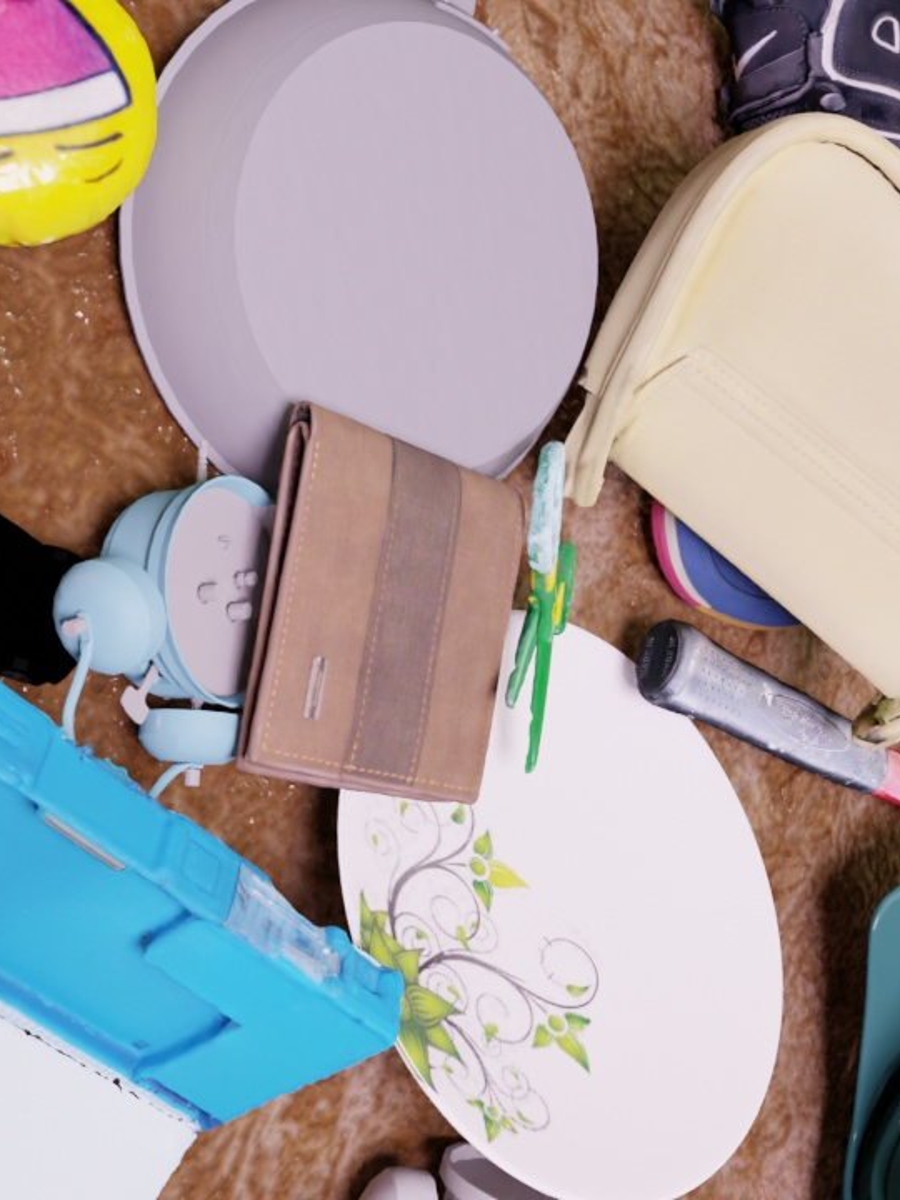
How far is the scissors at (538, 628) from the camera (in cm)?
57.0
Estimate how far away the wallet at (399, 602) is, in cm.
51.7
